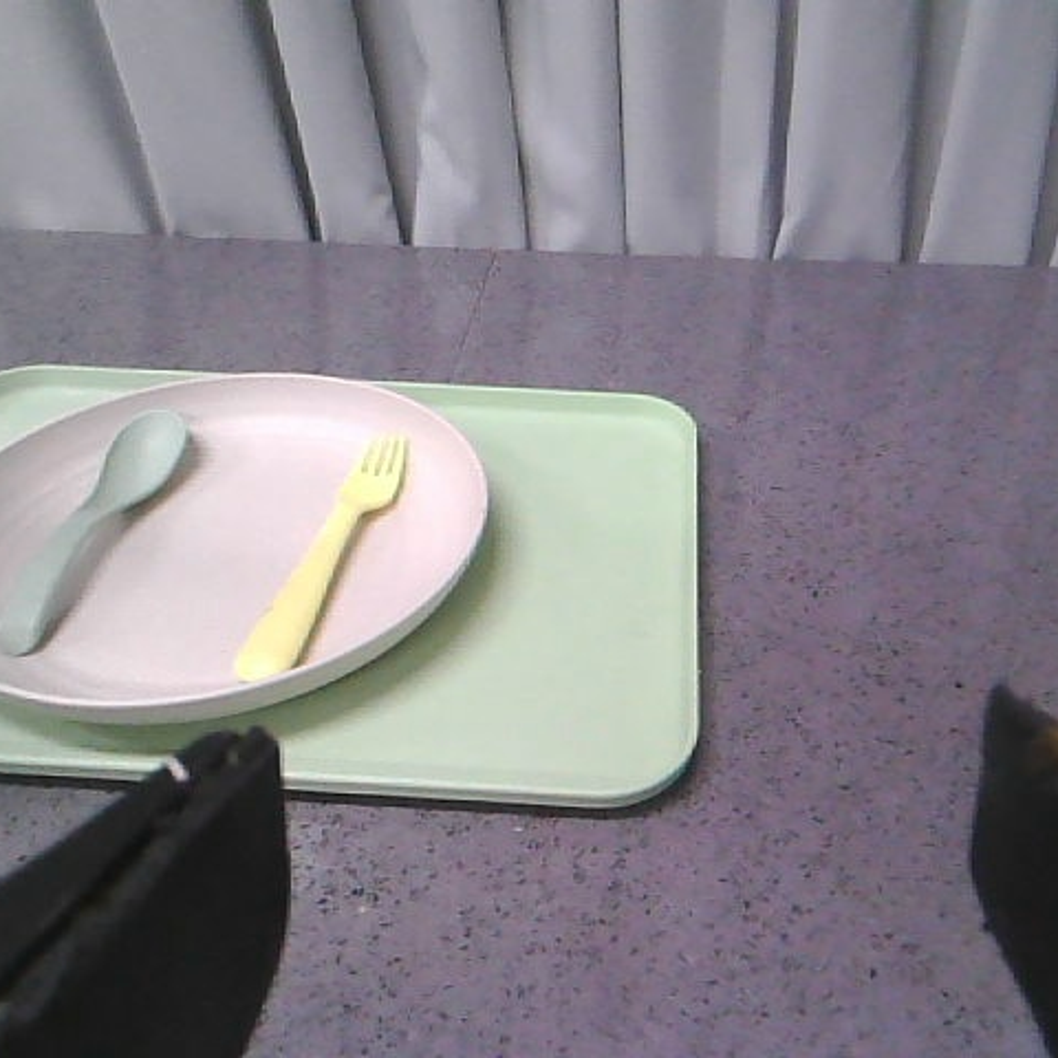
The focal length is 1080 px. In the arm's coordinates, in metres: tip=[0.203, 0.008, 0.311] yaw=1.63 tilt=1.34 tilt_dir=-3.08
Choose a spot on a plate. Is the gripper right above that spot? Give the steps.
Plate: at (179, 583)
Where the gripper would land: below the picture
Error right in the picture ≈ -0.182 m
Error up in the picture ≈ 0.276 m
Picture right, in the arm's axes = (cos(yaw), sin(yaw)) = (cos(1.63), sin(1.63)) = (-0.059, 0.998)
Picture up, in the arm's axes = (-sin(yaw), cos(yaw)) = (-0.998, -0.059)
Move = error right * picture right + error up * picture up = -0.182 * (-0.059, 0.998) + 0.276 * (-0.998, -0.059) = (-0.265, -0.198) m
New position = tip + move = (0.203, 0.008) + (-0.265, -0.198) = (-0.062, -0.190) m
Distance to move = sqrt((-0.265)^2 + (-0.198)^2) = 0.331 m
Lined up (within 0.02 m)? 0.331 >= 0.02, so no
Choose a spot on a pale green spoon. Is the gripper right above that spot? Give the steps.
Pale green spoon: at (146, 452)
Where the gripper would land: below the picture
Error right in the picture ≈ -0.218 m
Error up in the picture ≈ 0.351 m
Picture right, in the arm's axes = (cos(yaw), sin(yaw)) = (cos(1.63), sin(1.63)) = (-0.059, 0.998)
Picture up, in the arm's axes = (-sin(yaw), cos(yaw)) = (-0.998, -0.059)
Move = error right * picture right + error up * picture up = -0.218 * (-0.059, 0.998) + 0.351 * (-0.998, -0.059) = (-0.337, -0.238) m
New position = tip + move = (0.203, 0.008) + (-0.337, -0.238) = (-0.134, -0.230) m
Distance to move = sqrt((-0.337)^2 + (-0.238)^2) = 0.413 m
Lined up (within 0.02 m)? 0.413 >= 0.02, so no
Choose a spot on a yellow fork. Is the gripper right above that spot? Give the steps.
Yellow fork: at (272, 649)
Where the gripper would land: below the picture
Error right in the picture ≈ -0.133 m
Error up in the picture ≈ 0.235 m
Picture right, in the arm's axes = (cos(yaw), sin(yaw)) = (cos(1.63), sin(1.63)) = (-0.059, 0.998)
Picture up, in the arm's axes = (-sin(yaw), cos(yaw)) = (-0.998, -0.059)
Move = error right * picture right + error up * picture up = -0.133 * (-0.059, 0.998) + 0.235 * (-0.998, -0.059) = (-0.227, -0.147) m
New position = tip + move = (0.203, 0.008) + (-0.227, -0.147) = (-0.024, -0.139) m
Distance to move = sqrt((-0.227)^2 + (-0.147)^2) = 0.270 m
Lined up (within 0.02 m)? 0.270 >= 0.02, so no
